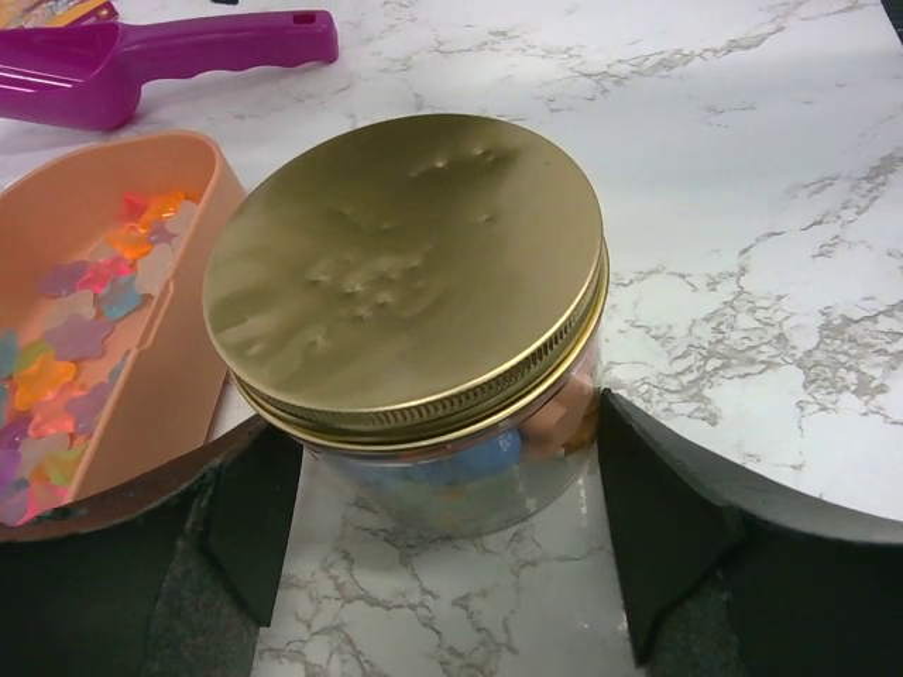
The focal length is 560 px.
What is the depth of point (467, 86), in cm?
26.9
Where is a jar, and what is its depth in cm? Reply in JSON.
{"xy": [405, 288], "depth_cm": 9.6}
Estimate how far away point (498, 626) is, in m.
0.13
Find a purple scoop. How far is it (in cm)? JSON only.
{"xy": [74, 76], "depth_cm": 31.4}
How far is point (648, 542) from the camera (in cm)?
10.5
